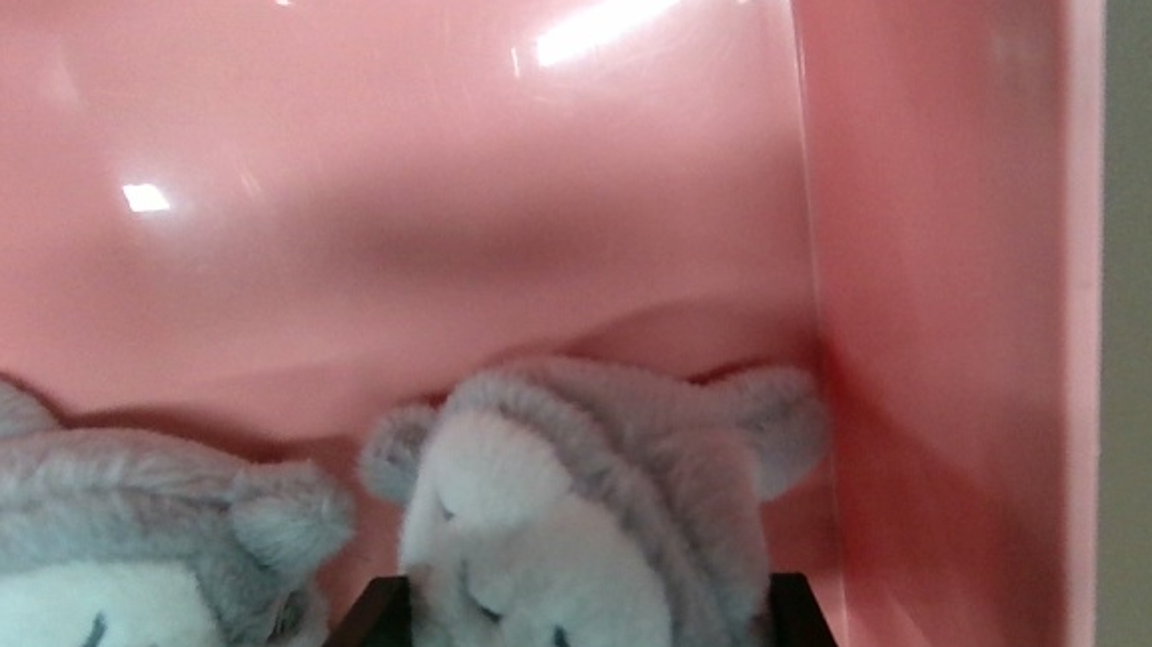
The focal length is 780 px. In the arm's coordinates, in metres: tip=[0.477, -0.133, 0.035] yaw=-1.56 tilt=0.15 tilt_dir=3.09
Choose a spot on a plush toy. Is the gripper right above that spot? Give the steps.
Plush toy: pixel (583, 558)
Going straight down, the gripper lands at: (588, 601)
Error right in the picture ≈ 0.001 m
Error up in the picture ≈ 0.026 m
Picture right, in the arm's axes = (cos(yaw), sin(yaw)) = (cos(-1.56), sin(-1.56)) = (0.011, -1.000)
Picture up, in the arm's axes = (-sin(yaw), cos(yaw)) = (1.000, 0.011)
Move = error right × picture right + error up × picture up = 0.001 × (0.011, -1.000) + 0.026 × (1.000, 0.011) = (0.026, -0.001) m
Goal = tip + move = (0.477, -0.133) + (0.026, -0.001) = (0.503, -0.134) m
Length of the move = √(0.026² + (-0.001)²) = 0.026 m
Lined up (within 0.02 m)? 0.026 ≥ 0.02, so no
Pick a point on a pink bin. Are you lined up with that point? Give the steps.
Pink bin: pixel (370, 118)
Going straight down, the gripper lands at: (588, 601)
Error right in the picture ≈ -0.049 m
Error up in the picture ≈ 0.100 m
Picture right, in the arm's axes = (cos(yaw), sin(yaw)) = (cos(-1.56), sin(-1.56)) = (0.011, -1.000)
Picture up, in the arm's axes = (-sin(yaw), cos(yaw)) = (1.000, 0.011)
Move = error right × picture right + error up × picture up = -0.049 × (0.011, -1.000) + 0.100 × (1.000, 0.011) = (0.099, 0.050) m
Goal = tip + move = (0.477, -0.133) + (0.099, 0.050) = (0.576, -0.083) m
Length of the move = √(0.099² + 0.050²) = 0.111 m
Lined up (within 0.02 m)? 0.111 ≥ 0.02, so no
